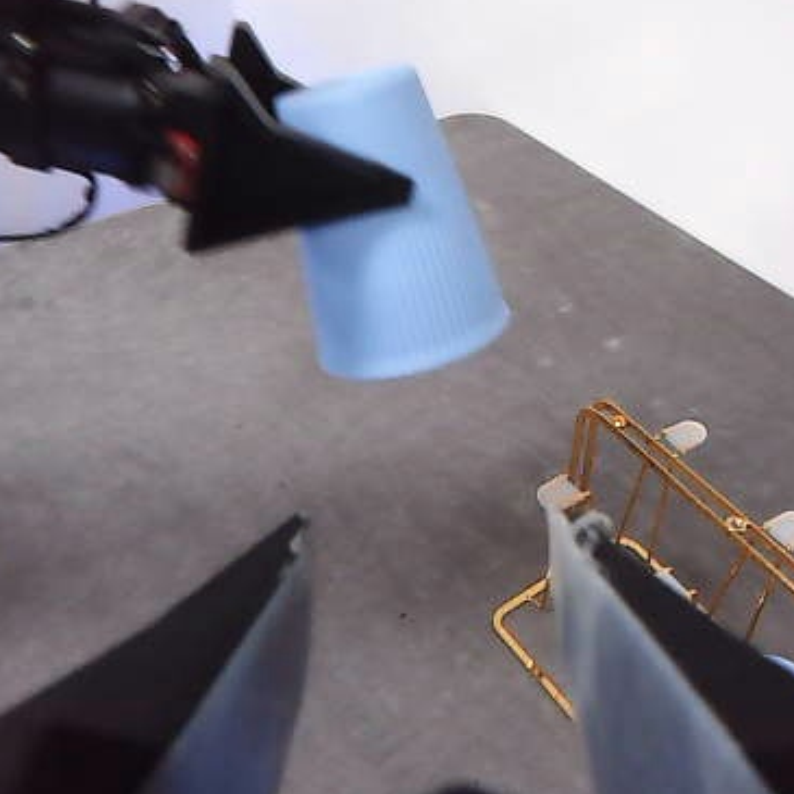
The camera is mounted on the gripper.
Query: What's the left-right separation from the fingertips to the blue ribbed plastic cup seen at (405,299), in mm?
Result: 18 left
Query: How far is it, along the gripper's heading, from the fingertips to the blue ribbed plastic cup seen at (405,299), in mm?
Result: 271
